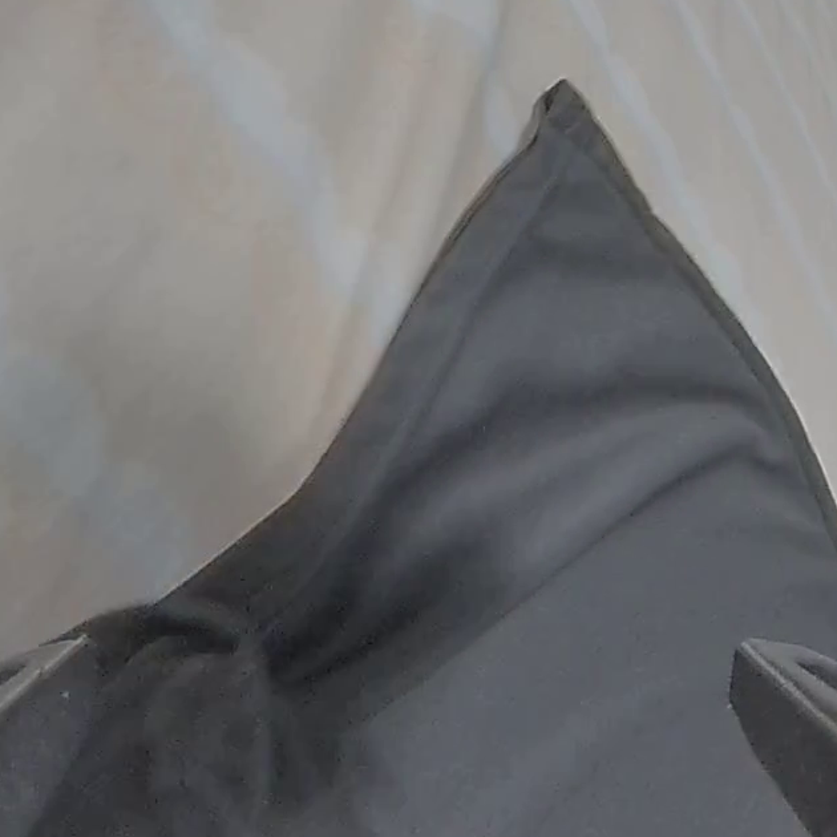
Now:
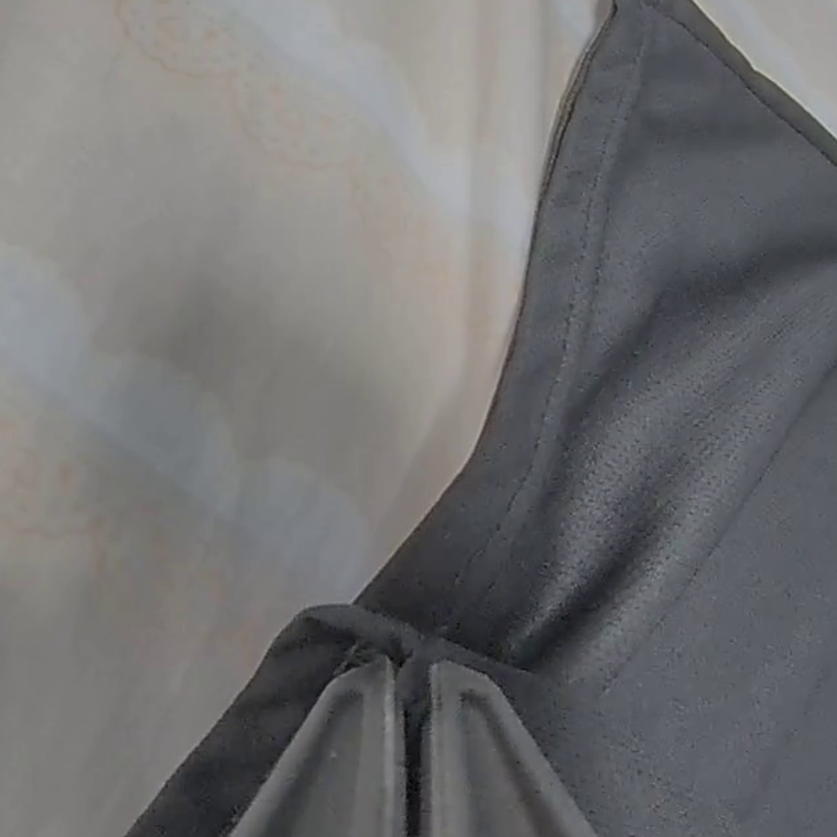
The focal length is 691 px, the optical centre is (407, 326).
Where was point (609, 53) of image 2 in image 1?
[518, 177]
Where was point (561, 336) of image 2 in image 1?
[405, 414]
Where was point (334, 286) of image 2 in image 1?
[219, 327]
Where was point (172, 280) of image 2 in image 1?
[84, 290]
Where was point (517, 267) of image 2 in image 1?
[383, 347]
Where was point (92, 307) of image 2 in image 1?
[12, 296]
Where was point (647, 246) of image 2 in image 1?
[506, 353]
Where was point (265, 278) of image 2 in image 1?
[162, 307]
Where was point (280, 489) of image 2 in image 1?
[131, 486]
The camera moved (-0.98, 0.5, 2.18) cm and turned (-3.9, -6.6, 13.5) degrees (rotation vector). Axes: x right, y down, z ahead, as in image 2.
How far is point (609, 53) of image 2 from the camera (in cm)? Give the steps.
Same point in image 1: (518, 177)
Lens distortion: too large to triangulate
Depth by eye ≈ 16.7 cm
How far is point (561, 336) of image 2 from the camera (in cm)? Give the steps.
Same point in image 1: (405, 414)
Lens distortion: small
Corrected for the turn = (405, 414) rotated by (3.9, 6.6, -13.5) degrees = (499, 356)
Disparity in x = 499 - 561 = -62 px
Pixels from centre = 499 - 407 = 92 px
Depth = (focal length · move right - pixels from centre · move ahead) / disparity = (691 · (-0.98) - 92 · 2.18) / (-62) = (-677.18 - 200.56) / (-62) = -877.74 / (-62) = 14.2 cm
